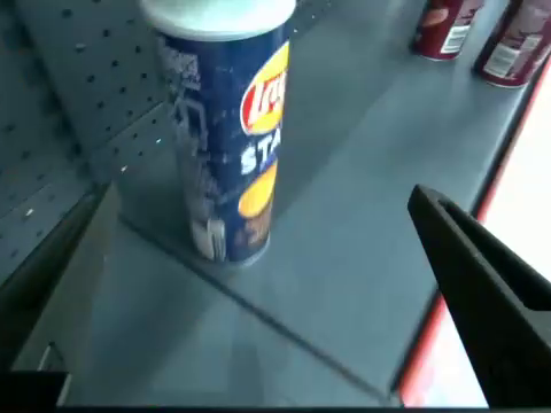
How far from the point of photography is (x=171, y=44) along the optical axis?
0.17 metres

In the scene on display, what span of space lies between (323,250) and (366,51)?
344mm

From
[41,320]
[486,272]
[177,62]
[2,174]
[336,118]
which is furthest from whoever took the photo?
[336,118]

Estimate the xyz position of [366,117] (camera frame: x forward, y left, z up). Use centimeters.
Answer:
(45.0, -10.3, 10.1)

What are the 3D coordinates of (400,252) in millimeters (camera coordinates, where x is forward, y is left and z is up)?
(333, -104, -40)

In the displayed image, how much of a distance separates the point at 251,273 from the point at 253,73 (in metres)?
0.18

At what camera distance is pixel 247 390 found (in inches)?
10.08

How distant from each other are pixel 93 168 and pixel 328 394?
0.873ft

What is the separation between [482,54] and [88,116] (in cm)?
46.5

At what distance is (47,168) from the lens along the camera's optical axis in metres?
0.29

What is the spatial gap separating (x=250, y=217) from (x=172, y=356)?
115mm

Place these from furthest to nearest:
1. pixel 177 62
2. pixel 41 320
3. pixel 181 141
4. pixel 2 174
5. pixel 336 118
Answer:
pixel 336 118
pixel 2 174
pixel 181 141
pixel 177 62
pixel 41 320

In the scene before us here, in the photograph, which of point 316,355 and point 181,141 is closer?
point 181,141

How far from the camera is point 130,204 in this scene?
34.2 centimetres

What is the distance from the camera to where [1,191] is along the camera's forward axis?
26.6 centimetres

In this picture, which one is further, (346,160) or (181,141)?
(346,160)

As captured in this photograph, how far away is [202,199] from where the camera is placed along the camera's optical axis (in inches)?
9.69

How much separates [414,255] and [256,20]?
0.24 metres

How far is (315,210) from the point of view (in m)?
0.36

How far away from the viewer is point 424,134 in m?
0.43

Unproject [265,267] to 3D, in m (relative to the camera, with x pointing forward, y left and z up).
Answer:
(0.316, 0.009, -0.052)

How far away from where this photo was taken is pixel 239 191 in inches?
9.41

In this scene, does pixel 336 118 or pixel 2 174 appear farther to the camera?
pixel 336 118
